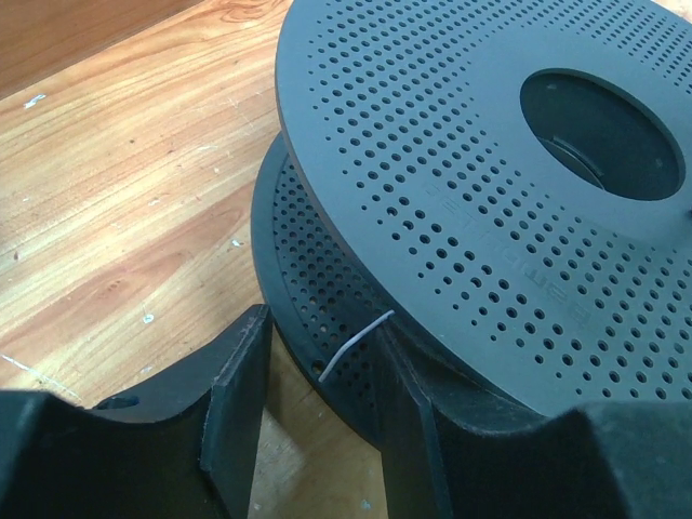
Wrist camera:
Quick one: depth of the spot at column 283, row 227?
161 mm
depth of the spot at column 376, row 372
127 mm
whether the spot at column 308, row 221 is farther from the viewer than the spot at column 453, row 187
yes
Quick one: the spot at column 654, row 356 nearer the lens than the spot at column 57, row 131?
yes
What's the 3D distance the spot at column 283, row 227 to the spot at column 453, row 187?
68 mm
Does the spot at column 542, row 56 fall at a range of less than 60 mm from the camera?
no
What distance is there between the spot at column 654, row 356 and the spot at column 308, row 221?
105 mm
